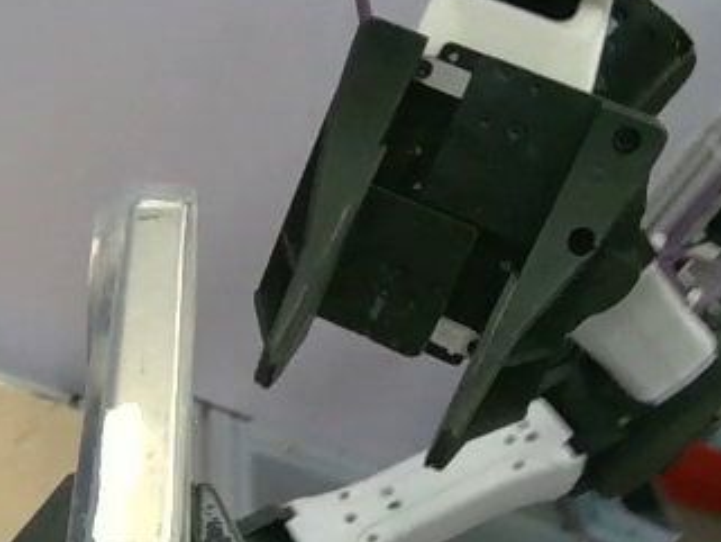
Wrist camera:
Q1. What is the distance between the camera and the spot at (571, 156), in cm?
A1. About 31.9 cm.

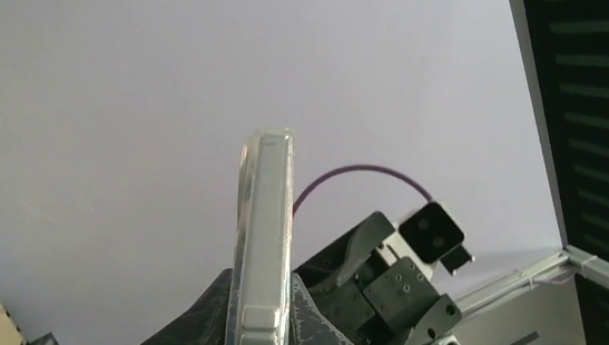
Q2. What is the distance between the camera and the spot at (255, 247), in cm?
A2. About 9.5 cm.

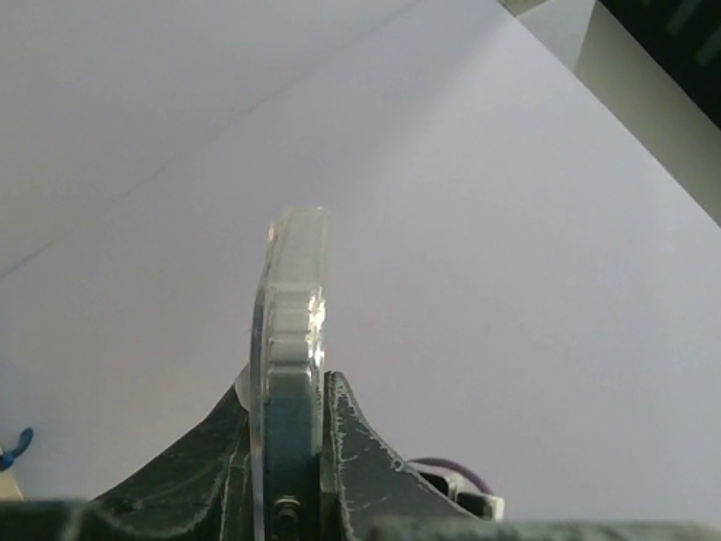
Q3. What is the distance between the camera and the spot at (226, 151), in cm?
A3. About 92.6 cm.

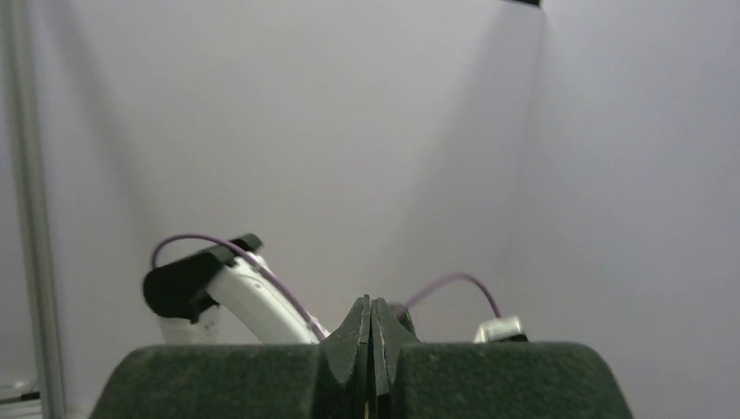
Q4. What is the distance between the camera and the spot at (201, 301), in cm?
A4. About 46.6 cm.

